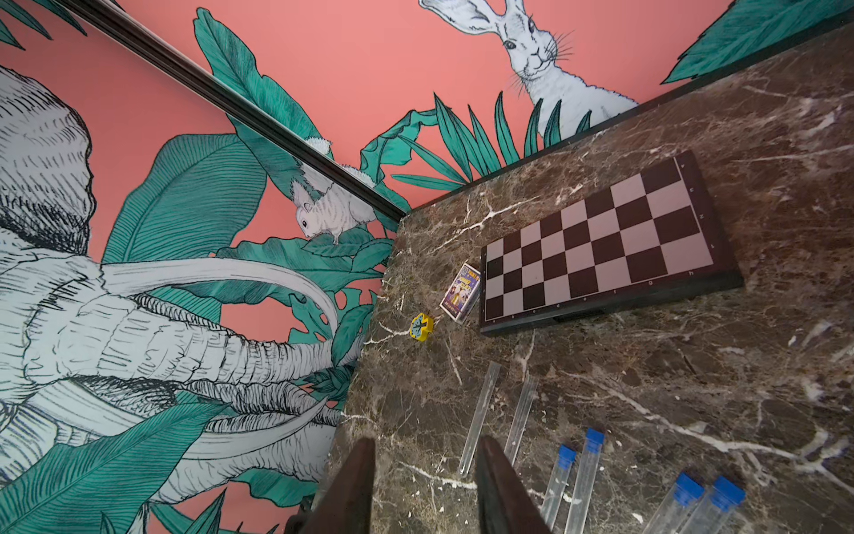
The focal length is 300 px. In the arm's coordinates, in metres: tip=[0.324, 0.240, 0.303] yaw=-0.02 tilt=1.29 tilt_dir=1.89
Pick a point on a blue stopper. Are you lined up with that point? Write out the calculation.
Blue stopper: at (689, 490)
Where the gripper would land if lowered straight down: (687, 501)
Offset right in the image ≈ 0.004 m
Offset up in the image ≈ 0.006 m
Image right, in the arm's axes = (cos(yaw), sin(yaw)) = (cos(-0.02), sin(-0.02)) = (1.000, -0.020)
Image up, in the arm's axes = (-sin(yaw), cos(yaw)) = (0.020, 1.000)
Move = offset right × image right + offset up × image up = 0.004 × (1.000, -0.020) + 0.006 × (0.020, 1.000) = (0.004, 0.006) m
Target = tip + move = (0.324, 0.240) + (0.004, 0.006) = (0.328, 0.246) m
Length of the move = √(0.004² + 0.006²) = 0.007 m
Lined up (within 0.02 m)? 0.007 < 0.02, so yes
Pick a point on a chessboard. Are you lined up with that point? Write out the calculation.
Chessboard: at (636, 247)
Where the gripper would land if lowered straight down: (687, 501)
Offset right in the image ≈ 0.053 m (measured in the arm's xy plane; from this camera angle, the point appears left of the landing spot)
Offset up in the image ≈ 0.204 m
Image right, in the arm's axes = (cos(yaw), sin(yaw)) = (cos(-0.02), sin(-0.02)) = (1.000, -0.020)
Image up, in the arm's axes = (-sin(yaw), cos(yaw)) = (0.020, 1.000)
Move = offset right × image right + offset up × image up = 0.053 × (1.000, -0.020) + 0.204 × (0.020, 1.000) = (0.057, 0.203) m
Target = tip + move = (0.324, 0.240) + (0.057, 0.203) = (0.381, 0.443) m
Length of the move = √(0.057² + 0.203²) = 0.211 m
Lined up (within 0.02 m)? 0.211 ≥ 0.02, so no
